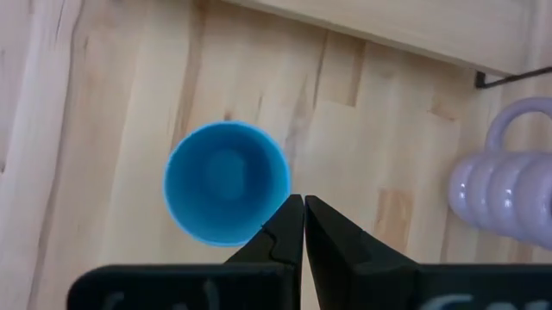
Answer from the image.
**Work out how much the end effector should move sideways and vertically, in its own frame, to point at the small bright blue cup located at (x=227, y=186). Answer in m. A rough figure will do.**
0.06 meters to the left, 0.07 meters down

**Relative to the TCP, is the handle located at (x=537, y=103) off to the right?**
yes

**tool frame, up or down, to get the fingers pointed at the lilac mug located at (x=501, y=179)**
down

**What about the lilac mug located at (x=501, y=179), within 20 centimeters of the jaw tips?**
no

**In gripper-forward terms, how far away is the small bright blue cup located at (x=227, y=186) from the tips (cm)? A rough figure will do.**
16 centimeters

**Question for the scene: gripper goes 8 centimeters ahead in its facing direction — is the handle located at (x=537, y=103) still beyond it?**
yes

